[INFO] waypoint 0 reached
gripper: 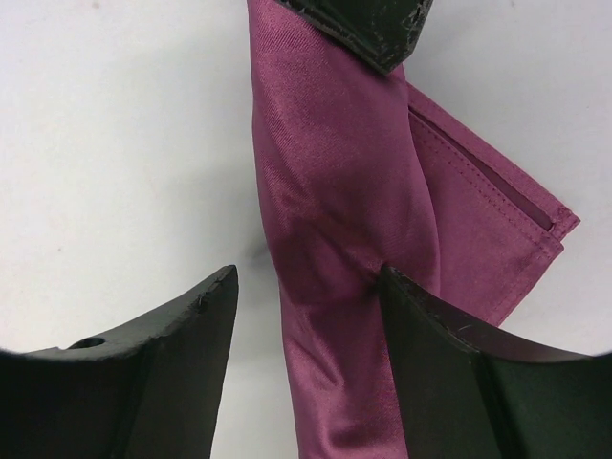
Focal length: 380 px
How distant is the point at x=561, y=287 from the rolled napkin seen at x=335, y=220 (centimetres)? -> 13.3
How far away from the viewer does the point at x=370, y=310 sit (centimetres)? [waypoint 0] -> 14.7
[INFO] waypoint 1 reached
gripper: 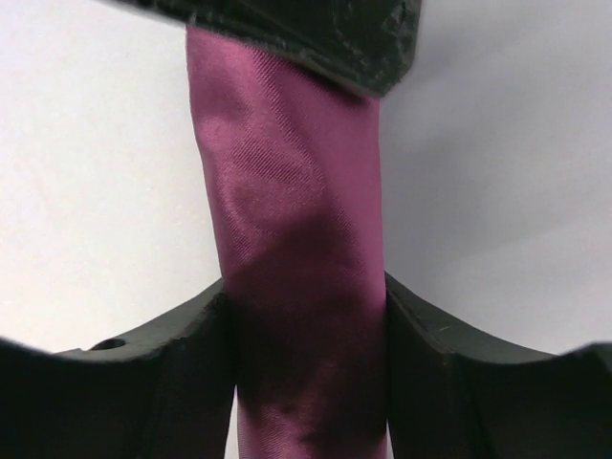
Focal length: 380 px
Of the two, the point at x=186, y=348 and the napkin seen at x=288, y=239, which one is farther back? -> napkin seen at x=288, y=239
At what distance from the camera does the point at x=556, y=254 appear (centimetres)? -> 15.8
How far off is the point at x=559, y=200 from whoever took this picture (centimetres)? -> 15.4
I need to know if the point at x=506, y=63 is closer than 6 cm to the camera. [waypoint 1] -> no
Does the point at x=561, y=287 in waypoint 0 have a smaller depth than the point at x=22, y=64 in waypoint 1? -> no
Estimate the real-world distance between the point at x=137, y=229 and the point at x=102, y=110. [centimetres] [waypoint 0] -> 5.1
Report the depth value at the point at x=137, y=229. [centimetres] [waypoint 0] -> 16.3
